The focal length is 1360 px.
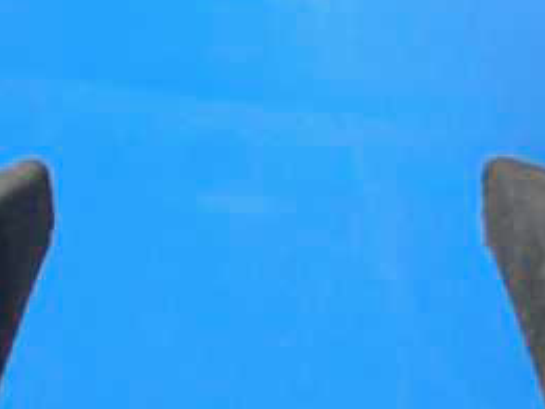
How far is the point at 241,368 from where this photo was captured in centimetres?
49.1

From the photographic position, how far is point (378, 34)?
0.651m

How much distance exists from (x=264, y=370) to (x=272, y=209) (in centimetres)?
8.5

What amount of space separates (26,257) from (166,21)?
0.496 metres

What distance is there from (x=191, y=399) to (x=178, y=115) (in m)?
0.154

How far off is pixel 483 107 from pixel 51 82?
0.644ft

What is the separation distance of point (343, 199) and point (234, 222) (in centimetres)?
5.0

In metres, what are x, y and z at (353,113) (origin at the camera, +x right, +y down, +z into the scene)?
(0.036, -0.041, 0.606)

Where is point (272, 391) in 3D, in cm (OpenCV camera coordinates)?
(0.0, 6.6, 48.5)

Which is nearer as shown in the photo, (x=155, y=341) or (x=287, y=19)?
(x=155, y=341)

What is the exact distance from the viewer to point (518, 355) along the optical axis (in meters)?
0.516

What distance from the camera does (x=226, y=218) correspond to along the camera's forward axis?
0.546 m

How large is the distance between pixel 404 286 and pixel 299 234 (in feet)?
0.154

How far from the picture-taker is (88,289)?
0.507 meters

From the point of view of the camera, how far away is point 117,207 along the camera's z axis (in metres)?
0.540

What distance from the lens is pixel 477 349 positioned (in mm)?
516

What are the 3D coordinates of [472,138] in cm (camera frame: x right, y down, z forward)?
(9.0, -2.9, 60.6)

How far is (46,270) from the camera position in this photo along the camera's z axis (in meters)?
0.509

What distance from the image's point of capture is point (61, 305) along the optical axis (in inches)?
19.61
